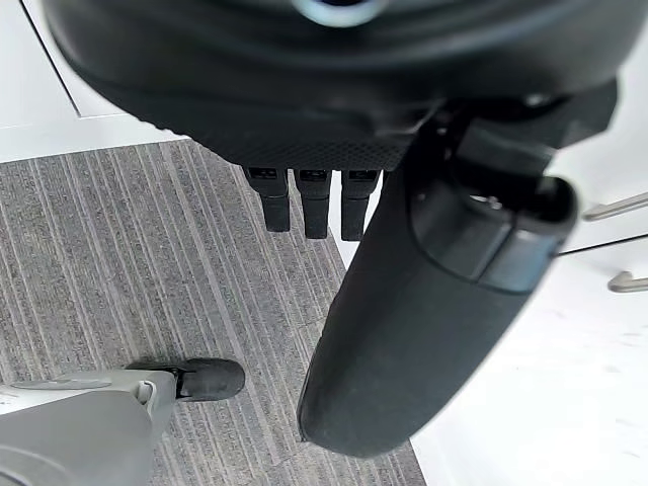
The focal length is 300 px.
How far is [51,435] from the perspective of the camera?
0.722 feet

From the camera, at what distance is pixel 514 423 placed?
1.359 ft

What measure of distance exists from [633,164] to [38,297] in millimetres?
781

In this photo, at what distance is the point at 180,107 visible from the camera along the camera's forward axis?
5.3 cm

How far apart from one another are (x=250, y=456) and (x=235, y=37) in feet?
2.199

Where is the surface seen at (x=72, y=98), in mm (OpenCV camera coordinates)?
(-376, -226, 419)

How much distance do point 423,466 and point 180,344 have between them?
572mm

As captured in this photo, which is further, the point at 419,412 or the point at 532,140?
the point at 419,412

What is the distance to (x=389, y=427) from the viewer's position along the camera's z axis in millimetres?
73

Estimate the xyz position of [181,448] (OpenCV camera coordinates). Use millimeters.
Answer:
(-274, 328, 524)

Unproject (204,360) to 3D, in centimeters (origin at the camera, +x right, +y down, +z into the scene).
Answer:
(-25.0, 18.8, 55.9)

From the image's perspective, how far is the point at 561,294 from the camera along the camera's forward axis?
1.020 ft

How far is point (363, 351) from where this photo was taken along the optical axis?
0.207 feet

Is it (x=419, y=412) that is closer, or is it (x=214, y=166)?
(x=419, y=412)

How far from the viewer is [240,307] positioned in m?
0.605

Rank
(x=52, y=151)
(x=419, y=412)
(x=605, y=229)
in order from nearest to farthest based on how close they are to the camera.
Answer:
1. (x=419, y=412)
2. (x=605, y=229)
3. (x=52, y=151)

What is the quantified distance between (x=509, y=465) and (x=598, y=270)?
338 mm

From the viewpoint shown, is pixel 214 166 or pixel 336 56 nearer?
pixel 336 56

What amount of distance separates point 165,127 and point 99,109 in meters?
0.556

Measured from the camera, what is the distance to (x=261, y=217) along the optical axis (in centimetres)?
65.7

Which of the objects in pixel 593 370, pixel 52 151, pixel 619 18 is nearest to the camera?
pixel 619 18

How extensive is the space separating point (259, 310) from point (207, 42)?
23.98 inches

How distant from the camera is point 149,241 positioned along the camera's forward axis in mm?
565
